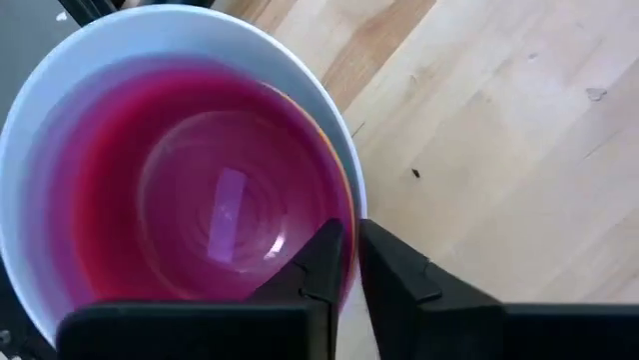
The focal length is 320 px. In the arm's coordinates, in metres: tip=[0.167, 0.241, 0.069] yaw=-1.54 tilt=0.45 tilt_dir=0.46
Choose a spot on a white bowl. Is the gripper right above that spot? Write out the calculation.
White bowl: at (60, 100)
Going straight down, the gripper lands at: (366, 226)
Gap right in the picture ≈ -0.105 m
Gap up in the picture ≈ 0.050 m
Picture right, in the arm's axes = (cos(yaw), sin(yaw)) = (cos(-1.54), sin(-1.54)) = (0.031, -1.000)
Picture up, in the arm's axes = (-sin(yaw), cos(yaw)) = (1.000, 0.031)
Move = gap right * picture right + gap up * picture up = -0.105 * (0.031, -1.000) + 0.050 * (1.000, 0.031) = (0.047, 0.107) m
Target = tip + move = (0.167, 0.241) + (0.047, 0.107) = (0.214, 0.348) m
Distance to move = sqrt(0.047^2 + 0.107^2) = 0.117 m
Lined up (within 0.02 m)? 0.117 >= 0.02, so no
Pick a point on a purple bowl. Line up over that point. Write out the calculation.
Purple bowl: at (200, 200)
Going straight down, the gripper lands at: (366, 226)
Gap right in the picture ≈ -0.076 m
Gap up in the picture ≈ 0.013 m
Picture right, in the arm's axes = (cos(yaw), sin(yaw)) = (cos(-1.54), sin(-1.54)) = (0.031, -1.000)
Picture up, in the arm's axes = (-sin(yaw), cos(yaw)) = (1.000, 0.031)
Move = gap right * picture right + gap up * picture up = -0.076 * (0.031, -1.000) + 0.013 * (1.000, 0.031) = (0.011, 0.076) m
Target = tip + move = (0.167, 0.241) + (0.011, 0.076) = (0.178, 0.317) m
Distance to move = sqrt(0.011^2 + 0.076^2) = 0.077 m
Lined up before the move (within 0.02 m)? 0.077 >= 0.02, so no
